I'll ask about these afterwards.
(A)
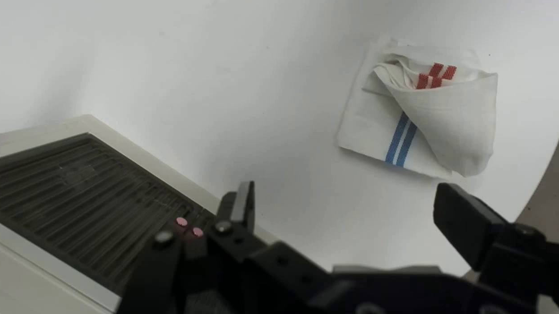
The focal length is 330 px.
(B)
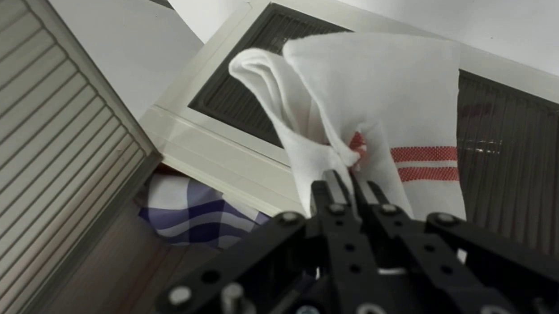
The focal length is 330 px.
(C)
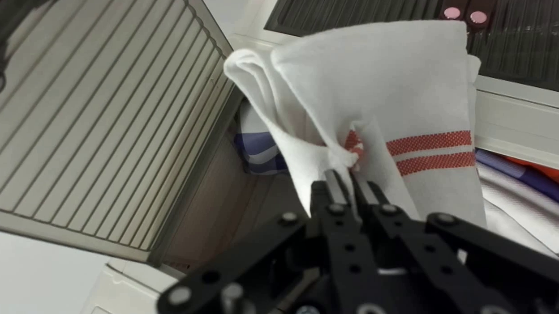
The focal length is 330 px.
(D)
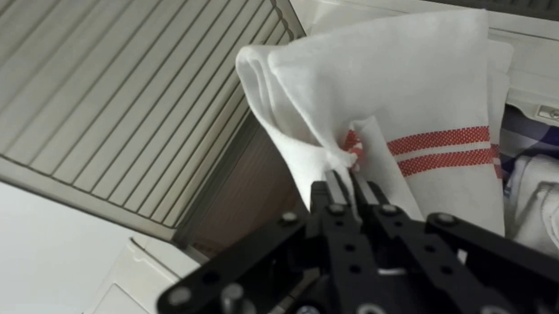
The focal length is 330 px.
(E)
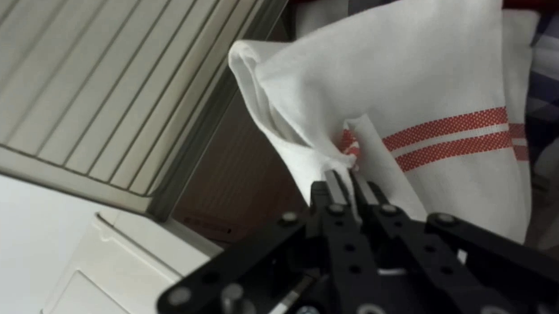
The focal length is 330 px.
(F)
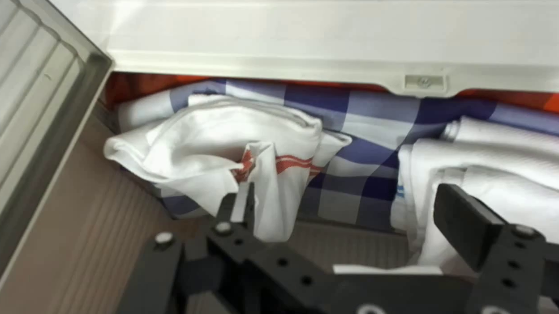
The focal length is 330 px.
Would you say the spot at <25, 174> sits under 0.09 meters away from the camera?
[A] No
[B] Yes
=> [A] No
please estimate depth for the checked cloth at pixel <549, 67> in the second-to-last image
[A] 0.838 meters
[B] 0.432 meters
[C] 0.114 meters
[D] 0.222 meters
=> [D] 0.222 meters
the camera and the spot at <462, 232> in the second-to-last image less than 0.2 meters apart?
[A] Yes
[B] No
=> [A] Yes
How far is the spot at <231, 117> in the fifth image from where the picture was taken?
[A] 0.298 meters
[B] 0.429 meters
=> [A] 0.298 meters
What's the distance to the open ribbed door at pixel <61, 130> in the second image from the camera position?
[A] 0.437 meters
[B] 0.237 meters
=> [B] 0.237 meters
